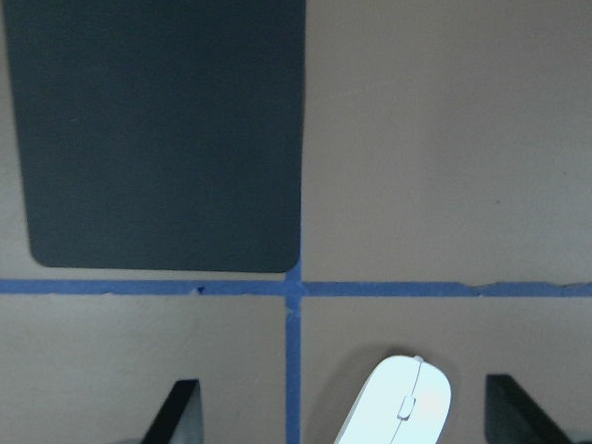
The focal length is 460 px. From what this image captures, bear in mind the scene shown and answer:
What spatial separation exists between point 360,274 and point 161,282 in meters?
0.124

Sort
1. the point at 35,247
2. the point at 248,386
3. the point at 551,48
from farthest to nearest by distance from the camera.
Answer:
1. the point at 248,386
2. the point at 35,247
3. the point at 551,48

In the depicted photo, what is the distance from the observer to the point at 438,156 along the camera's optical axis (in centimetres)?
26.5

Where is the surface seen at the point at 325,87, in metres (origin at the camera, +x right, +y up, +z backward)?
(0.016, 0.075, -0.256)

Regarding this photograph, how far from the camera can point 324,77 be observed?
255 mm

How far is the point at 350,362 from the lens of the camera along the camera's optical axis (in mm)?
304

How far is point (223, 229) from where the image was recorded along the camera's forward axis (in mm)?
280

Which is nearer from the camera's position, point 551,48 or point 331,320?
point 551,48

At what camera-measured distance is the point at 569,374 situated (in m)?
0.299

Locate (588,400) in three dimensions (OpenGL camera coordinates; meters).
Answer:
(0.195, -0.119, -0.304)

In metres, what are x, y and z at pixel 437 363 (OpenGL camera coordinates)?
(0.092, -0.092, -0.302)

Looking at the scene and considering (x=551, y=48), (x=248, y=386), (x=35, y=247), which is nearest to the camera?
(x=551, y=48)

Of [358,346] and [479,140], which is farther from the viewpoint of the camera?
[358,346]

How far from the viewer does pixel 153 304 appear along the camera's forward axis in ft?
0.973

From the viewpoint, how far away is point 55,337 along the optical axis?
0.306 m

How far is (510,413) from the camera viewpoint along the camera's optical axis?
125 mm

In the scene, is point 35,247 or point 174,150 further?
point 35,247

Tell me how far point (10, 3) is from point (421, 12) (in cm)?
22.0

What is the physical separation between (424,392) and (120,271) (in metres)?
0.206

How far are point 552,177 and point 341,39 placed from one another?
145 mm

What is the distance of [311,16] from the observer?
0.247 meters

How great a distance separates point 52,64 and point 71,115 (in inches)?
1.11

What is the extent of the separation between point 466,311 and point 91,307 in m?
0.237
